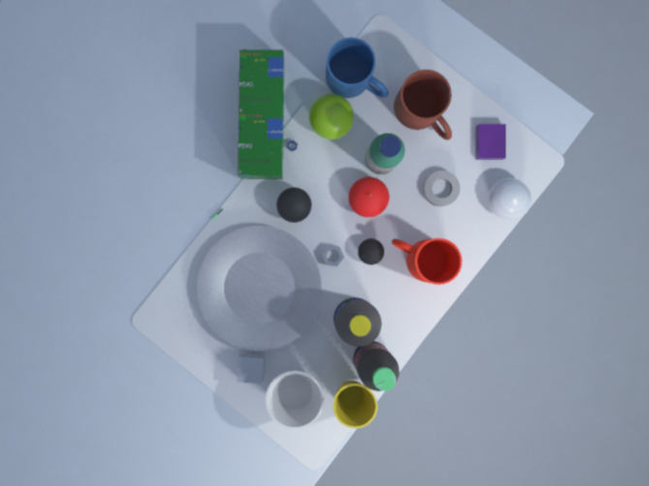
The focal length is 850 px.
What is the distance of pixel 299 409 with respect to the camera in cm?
136.6

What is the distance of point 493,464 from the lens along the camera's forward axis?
2324 mm

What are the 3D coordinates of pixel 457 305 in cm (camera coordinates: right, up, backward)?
(36.1, -17.0, -232.8)

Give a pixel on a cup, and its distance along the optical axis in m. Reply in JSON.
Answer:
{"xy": [354, 405], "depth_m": 1.372}

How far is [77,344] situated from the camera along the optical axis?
1369 mm

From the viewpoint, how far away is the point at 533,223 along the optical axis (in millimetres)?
2336

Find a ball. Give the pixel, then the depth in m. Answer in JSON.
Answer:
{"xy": [371, 252], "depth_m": 1.337}

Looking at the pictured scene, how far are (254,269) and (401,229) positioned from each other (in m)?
0.25

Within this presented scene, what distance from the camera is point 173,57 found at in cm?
137.9

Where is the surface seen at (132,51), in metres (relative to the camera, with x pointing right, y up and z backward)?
(-0.314, 0.314, -1.378)

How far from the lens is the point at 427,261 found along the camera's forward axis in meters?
1.38

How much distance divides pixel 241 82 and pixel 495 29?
1238mm

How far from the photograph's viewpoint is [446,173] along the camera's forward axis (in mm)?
1366

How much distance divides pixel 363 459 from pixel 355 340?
1142mm

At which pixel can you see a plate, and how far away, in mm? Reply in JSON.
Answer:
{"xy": [259, 287], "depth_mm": 1371}

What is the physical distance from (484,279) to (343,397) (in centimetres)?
105.2

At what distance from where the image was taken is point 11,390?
1.36 m

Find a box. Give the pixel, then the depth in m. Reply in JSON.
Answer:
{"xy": [261, 114], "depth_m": 1.310}
